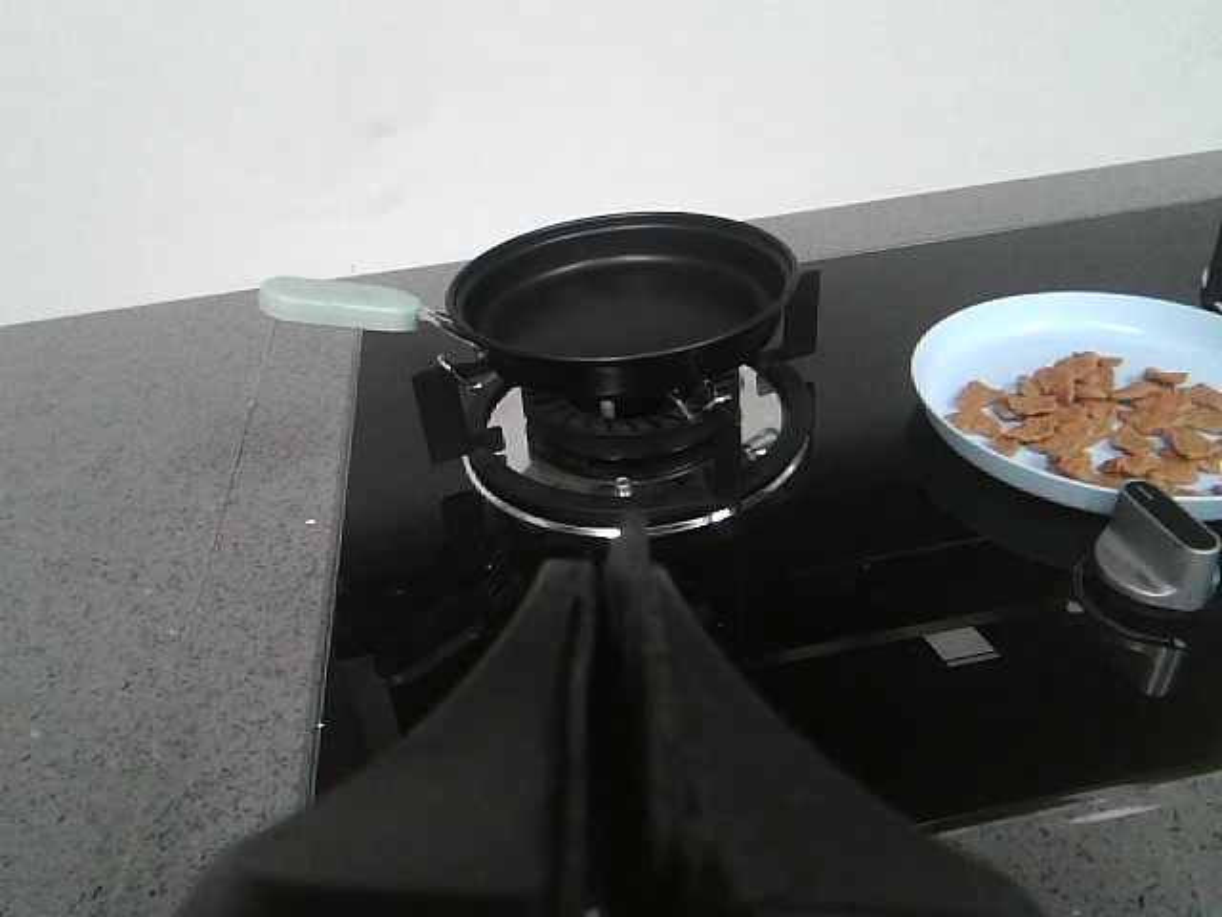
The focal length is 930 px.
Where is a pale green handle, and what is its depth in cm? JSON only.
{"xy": [346, 304], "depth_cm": 38.1}
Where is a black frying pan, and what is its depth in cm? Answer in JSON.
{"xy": [631, 304], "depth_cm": 48.4}
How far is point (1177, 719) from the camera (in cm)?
31.4
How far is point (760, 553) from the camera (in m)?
0.40
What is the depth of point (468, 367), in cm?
43.1
